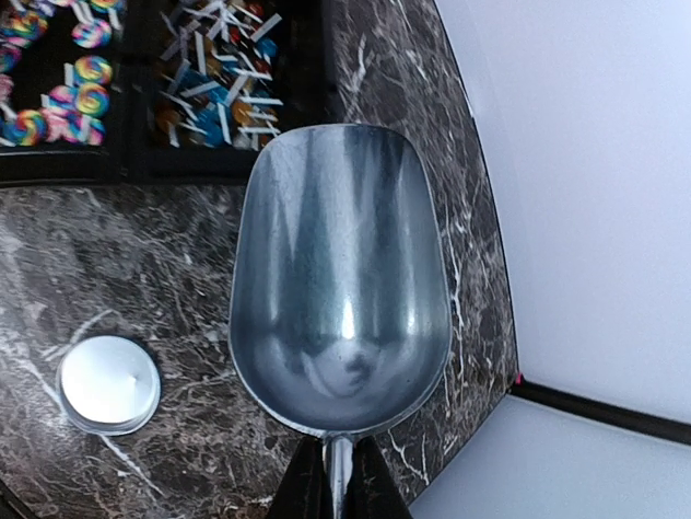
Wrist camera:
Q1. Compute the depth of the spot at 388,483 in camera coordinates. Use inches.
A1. 2.7 inches.

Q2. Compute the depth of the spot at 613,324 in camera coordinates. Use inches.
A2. 19.9 inches.

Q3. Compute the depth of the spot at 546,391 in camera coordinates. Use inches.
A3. 26.5 inches.

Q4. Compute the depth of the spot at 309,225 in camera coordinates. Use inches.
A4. 4.5 inches.

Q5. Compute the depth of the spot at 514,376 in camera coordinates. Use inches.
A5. 26.6 inches.

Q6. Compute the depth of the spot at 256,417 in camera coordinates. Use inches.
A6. 13.3 inches.

